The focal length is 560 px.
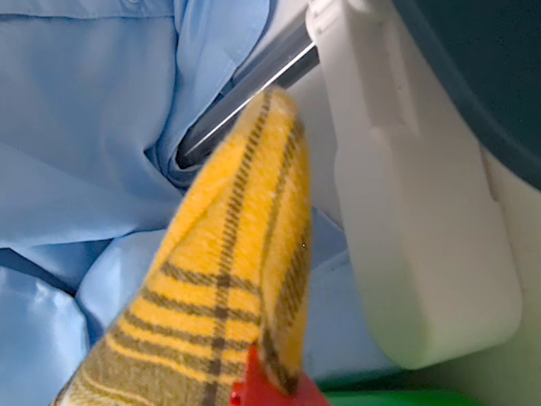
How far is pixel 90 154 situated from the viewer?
308 mm

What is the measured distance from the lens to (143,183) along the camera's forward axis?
309 millimetres

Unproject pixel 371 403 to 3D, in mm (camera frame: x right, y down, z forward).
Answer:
(33, 60, 181)

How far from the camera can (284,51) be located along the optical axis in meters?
0.252

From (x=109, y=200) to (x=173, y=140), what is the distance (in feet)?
0.186

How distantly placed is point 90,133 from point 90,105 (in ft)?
0.062

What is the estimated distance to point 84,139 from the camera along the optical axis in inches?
12.32

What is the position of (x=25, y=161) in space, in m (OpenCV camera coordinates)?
(-0.122, -0.019, 0.280)

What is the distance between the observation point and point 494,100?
4.60 inches

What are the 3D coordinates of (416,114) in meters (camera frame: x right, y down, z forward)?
(0.048, -0.027, 0.181)

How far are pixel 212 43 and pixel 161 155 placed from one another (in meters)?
0.068

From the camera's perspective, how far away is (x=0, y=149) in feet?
0.912

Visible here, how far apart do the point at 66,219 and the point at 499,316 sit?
204 mm

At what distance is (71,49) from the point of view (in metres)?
0.333

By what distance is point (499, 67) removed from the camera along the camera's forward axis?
0.125 metres

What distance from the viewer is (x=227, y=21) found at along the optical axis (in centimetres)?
31.3
